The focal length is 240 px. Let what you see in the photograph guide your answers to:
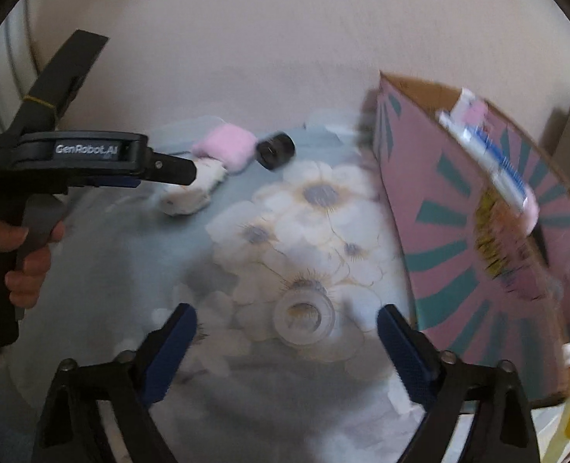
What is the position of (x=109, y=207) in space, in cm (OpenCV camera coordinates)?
(-23.6, -3.5, 25.1)

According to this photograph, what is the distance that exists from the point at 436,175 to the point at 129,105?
396mm

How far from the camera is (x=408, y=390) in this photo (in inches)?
2.72

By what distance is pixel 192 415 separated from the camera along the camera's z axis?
0.365 feet

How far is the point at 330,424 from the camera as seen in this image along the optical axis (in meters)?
0.105

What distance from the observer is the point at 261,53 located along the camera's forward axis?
22.7cm

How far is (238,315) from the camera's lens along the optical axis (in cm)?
15.9

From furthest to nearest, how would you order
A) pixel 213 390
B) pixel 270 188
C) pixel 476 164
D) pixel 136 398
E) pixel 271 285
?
pixel 270 188 > pixel 271 285 > pixel 213 390 > pixel 476 164 > pixel 136 398

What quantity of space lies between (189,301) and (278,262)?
77 mm

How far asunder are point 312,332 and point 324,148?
221 millimetres

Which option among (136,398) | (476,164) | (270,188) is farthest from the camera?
(270,188)

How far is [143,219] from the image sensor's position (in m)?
0.229

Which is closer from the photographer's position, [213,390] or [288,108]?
[213,390]

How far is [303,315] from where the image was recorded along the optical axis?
0.157 metres

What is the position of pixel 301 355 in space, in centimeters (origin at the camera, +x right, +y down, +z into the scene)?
(1.1, 8.1, 13.8)

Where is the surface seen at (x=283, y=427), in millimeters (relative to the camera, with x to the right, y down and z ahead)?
(-1, 118, 106)

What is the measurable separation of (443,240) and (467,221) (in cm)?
2.5

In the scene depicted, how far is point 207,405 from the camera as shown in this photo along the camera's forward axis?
0.116 meters

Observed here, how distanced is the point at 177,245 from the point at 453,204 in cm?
21.9

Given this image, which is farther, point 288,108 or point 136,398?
point 288,108

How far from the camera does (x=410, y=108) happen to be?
0.148m
